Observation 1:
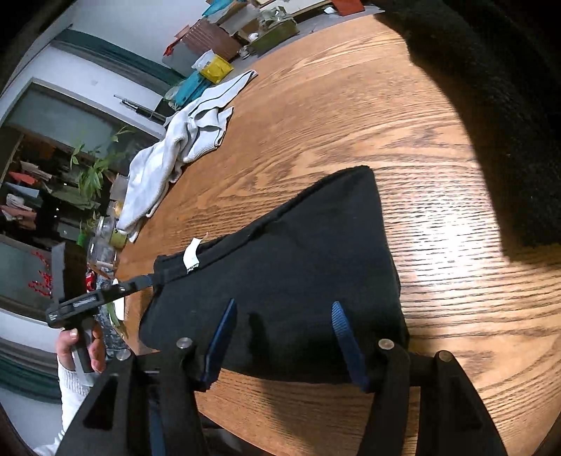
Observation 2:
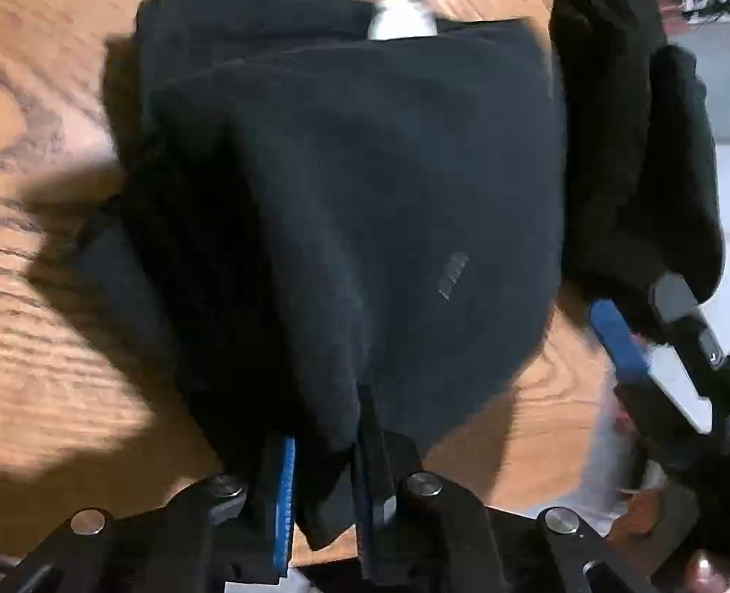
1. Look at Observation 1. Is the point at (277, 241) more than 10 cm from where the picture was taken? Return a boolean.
True
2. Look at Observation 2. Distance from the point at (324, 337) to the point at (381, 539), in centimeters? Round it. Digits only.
5
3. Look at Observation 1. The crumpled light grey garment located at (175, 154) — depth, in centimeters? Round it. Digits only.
36
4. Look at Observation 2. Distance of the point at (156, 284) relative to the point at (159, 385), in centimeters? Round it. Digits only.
4
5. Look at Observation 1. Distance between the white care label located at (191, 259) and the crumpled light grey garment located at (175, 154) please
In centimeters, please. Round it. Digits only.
23
